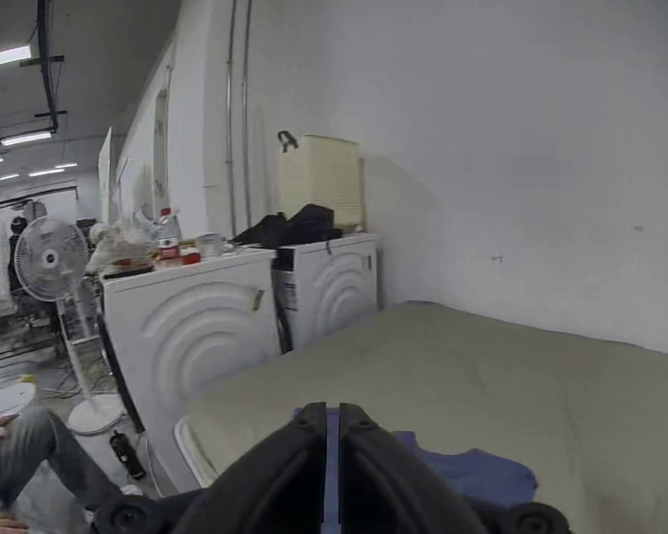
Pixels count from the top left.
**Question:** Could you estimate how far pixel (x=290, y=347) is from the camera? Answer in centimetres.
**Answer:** 110.2 centimetres.

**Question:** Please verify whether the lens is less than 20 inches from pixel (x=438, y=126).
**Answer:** No.

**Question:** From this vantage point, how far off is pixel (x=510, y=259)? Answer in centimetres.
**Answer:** 110.5 centimetres.

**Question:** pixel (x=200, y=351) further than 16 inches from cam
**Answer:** Yes.

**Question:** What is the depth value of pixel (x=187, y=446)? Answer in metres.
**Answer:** 0.525 metres.

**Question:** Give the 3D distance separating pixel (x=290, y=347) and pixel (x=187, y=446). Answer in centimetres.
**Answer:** 61.2 centimetres.

